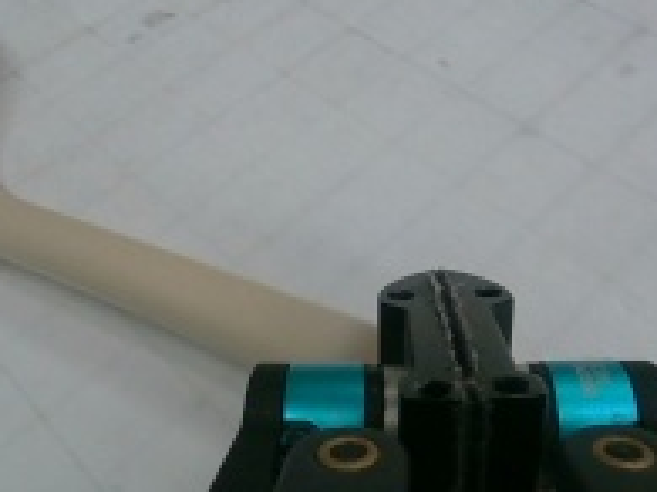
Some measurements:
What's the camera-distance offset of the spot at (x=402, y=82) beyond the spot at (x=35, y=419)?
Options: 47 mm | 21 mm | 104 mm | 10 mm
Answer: 47 mm
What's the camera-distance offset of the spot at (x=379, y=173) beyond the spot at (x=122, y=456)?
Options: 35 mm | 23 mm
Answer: 35 mm
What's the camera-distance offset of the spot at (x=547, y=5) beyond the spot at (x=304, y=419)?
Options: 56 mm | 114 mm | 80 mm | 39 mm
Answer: 114 mm
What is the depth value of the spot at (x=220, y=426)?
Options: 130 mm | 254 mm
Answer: 130 mm
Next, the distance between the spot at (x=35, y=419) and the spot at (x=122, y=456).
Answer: 20 mm.
